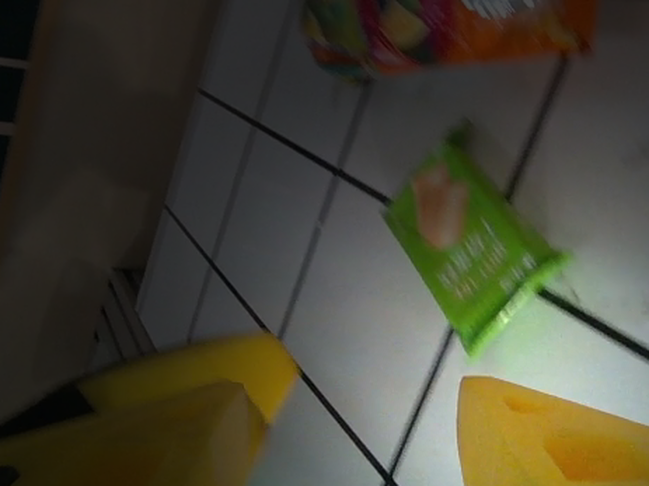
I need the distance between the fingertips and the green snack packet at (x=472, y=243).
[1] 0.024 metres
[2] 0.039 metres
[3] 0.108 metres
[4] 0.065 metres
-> 3
